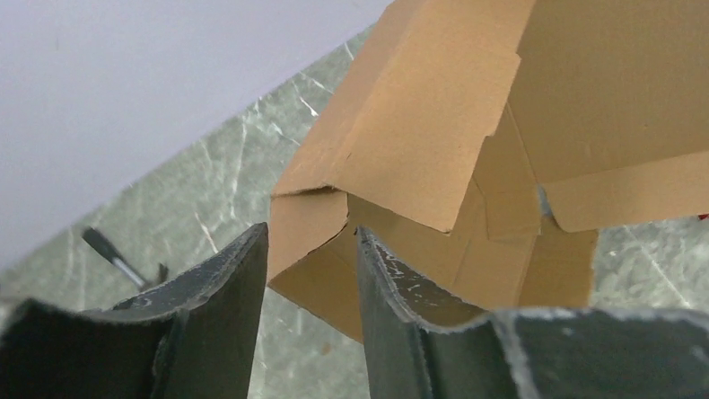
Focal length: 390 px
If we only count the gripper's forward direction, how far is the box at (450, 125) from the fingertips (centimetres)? 6.9 centimetres
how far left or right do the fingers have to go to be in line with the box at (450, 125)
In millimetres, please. right 69 millimetres
